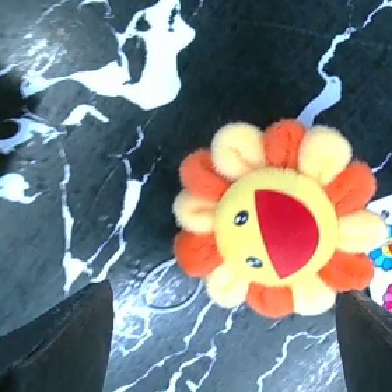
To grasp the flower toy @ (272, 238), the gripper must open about 6.4 centimetres.
